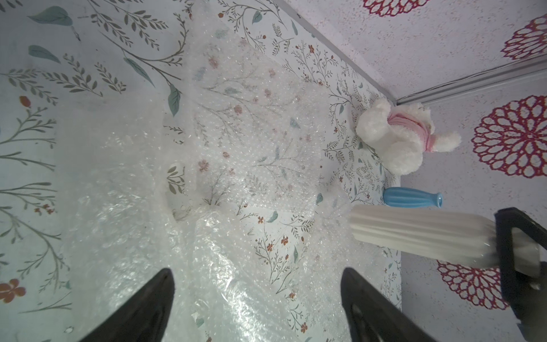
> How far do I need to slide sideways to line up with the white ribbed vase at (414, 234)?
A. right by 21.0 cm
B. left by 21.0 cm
A
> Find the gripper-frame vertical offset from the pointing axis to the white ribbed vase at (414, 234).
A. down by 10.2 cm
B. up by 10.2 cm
A
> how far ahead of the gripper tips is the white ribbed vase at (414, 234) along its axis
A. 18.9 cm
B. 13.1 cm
B
